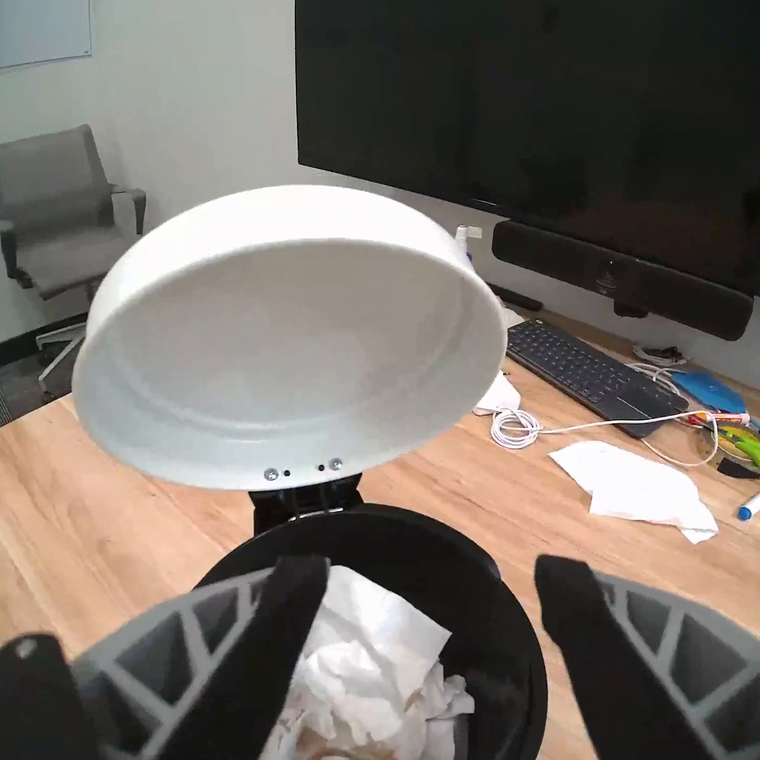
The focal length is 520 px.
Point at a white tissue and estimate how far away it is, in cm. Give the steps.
Pixel: (625, 483)
Edge pixels: (556, 462), (715, 520)
Size in pixels = sqrt((715 - 556)^2 + (520 - 462)^2) = 169 px
Physical size ≈ 20.8 cm
Distance from the camera = focal length * physical size / size in pixels = 520 * 20.8 / 169 = 64.0 cm
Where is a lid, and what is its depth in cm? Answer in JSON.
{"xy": [285, 337], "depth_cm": 23.5}
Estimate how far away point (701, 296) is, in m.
0.775
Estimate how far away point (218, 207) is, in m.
0.151
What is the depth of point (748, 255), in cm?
71.6
